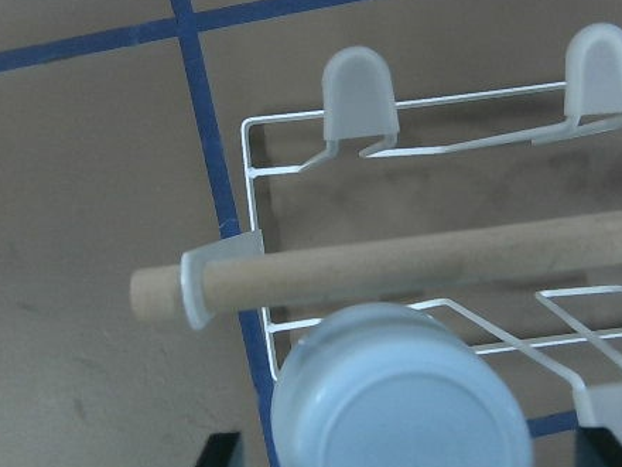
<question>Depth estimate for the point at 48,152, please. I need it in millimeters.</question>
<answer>341 millimeters</answer>
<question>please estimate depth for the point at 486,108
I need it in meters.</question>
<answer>0.33 meters</answer>
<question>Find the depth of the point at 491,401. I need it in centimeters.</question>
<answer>16 centimeters</answer>
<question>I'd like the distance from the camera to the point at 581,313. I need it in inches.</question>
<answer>13 inches</answer>
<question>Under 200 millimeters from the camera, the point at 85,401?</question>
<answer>no</answer>
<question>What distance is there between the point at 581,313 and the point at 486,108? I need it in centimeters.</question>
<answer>12 centimeters</answer>
